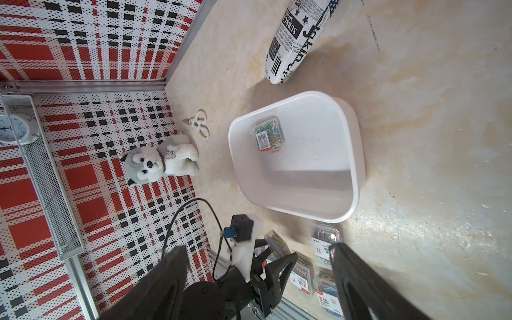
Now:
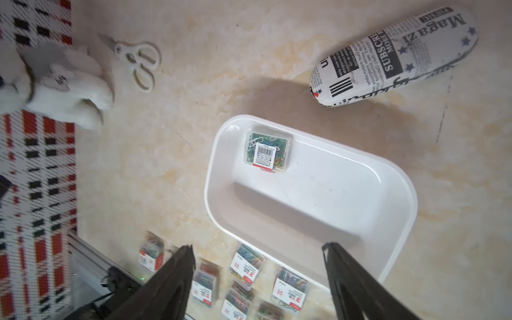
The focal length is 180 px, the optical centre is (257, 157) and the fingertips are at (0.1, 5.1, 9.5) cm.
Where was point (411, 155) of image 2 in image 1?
[365, 76]
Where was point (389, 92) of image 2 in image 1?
[317, 41]
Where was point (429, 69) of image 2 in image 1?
[322, 7]
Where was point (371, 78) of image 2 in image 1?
[288, 46]
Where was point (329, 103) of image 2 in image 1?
[278, 80]
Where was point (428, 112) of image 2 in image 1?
[357, 32]
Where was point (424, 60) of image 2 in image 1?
[311, 7]
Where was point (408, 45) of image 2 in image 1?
[298, 6]
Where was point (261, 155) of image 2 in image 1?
[261, 141]
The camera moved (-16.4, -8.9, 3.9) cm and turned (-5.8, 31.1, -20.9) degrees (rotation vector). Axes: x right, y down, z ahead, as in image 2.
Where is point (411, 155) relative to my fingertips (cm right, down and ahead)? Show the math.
Same point in image 1: (365, 76)
Lens distortion: small
With the camera's turn undone = (365, 76) rotated by (5.8, -31.1, 20.9) degrees = (281, 92)
Parallax in x = 281 - 411 = -130 px
Pixels from centre = 281 - 257 = 24 px
Depth = (focal length · move right - pixels from centre · move ahead) / parallax = (180 · (-16.4) - 24 · 3.9) / (-130) = (-2952 - 93.6) / (-130) = -3045.6 / (-130) = 23.4 cm
Right of the camera = (x - centre x) · depth / focal length = (411 - 257) · 23.4 / 180 = 20.0 cm
Down from the camera = (y - centre y) · depth / focal length = (155 - 157) · 23.4 / 180 = -0.3 cm
Offset = (right, down, depth) - fingertips = (20.0, -0.3, 23.4) - (0.1, 5.1, 9.5) = (19.9, -5.4, 13.9) cm
Would the fingertips close on that exact spot? no
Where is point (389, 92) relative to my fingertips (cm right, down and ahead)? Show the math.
Same point in image 1: (317, 41)
Lens distortion: small
With the camera's turn undone = (317, 41) rotated by (5.8, -31.1, 20.9) degrees = (259, 37)
Parallax in x = 259 - 389 = -130 px
Pixels from centre = 259 - 257 = 2 px
Depth = (focal length · move right - pixels from centre · move ahead) / parallax = (180 · (-16.4) - 2 · 3.9) / (-130) = (-2952 - 7.8) / (-130) = -2959.8 / (-130) = 22.8 cm
Right of the camera ≈ 16.7 cm
Down from the camera ≈ -7.7 cm
Offset = (right, down, depth) - fingertips = (16.7, -7.7, 22.8) - (0.1, 5.1, 9.5) = (16.6, -12.8, 13.3) cm
Would the fingertips close on that exact spot? no
